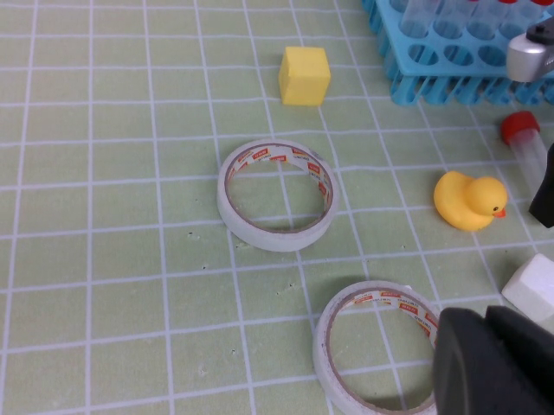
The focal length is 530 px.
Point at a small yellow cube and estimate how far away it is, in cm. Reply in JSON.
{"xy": [305, 73], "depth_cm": 46.8}
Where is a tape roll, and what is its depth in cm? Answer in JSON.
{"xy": [280, 150], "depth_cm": 44.7}
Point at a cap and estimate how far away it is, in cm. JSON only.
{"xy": [522, 120], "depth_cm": 49.8}
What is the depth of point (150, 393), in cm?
33.6
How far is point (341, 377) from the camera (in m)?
0.36
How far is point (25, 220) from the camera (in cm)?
38.9
